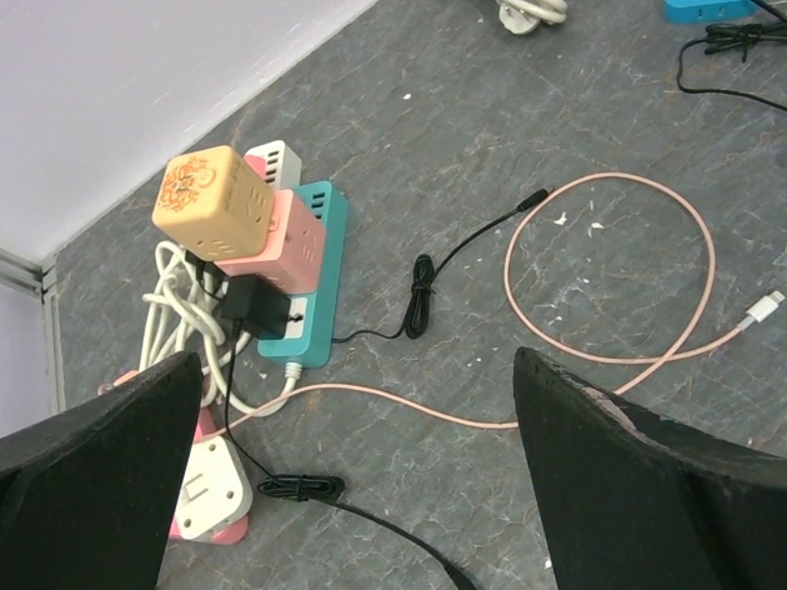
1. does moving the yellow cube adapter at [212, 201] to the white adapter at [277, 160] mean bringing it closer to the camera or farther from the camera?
farther
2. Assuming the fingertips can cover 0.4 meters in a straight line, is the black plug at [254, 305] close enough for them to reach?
yes
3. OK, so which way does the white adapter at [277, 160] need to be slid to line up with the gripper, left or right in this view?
right
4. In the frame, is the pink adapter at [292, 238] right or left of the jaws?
left
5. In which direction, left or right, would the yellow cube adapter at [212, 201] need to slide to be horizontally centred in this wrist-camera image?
right
